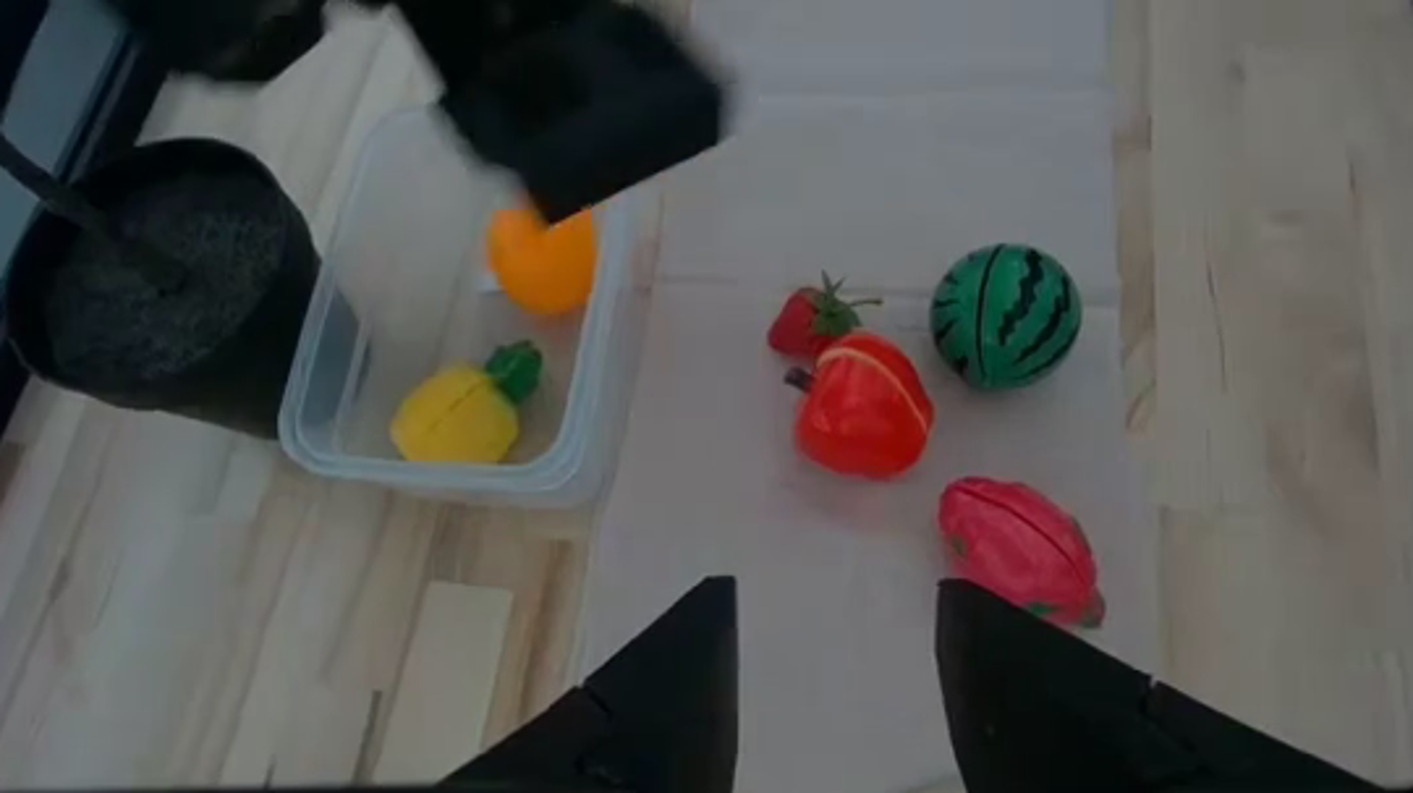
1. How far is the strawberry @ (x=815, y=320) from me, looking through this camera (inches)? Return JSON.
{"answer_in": 15.1}
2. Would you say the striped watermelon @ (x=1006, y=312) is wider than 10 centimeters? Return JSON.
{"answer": false}
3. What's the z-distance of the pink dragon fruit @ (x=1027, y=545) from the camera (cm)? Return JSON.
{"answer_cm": 32.6}
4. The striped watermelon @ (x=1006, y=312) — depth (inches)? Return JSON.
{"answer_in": 13.5}
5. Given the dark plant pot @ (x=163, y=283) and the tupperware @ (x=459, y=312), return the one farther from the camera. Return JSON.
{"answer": "tupperware"}
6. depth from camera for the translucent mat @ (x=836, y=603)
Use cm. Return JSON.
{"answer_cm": 36.8}
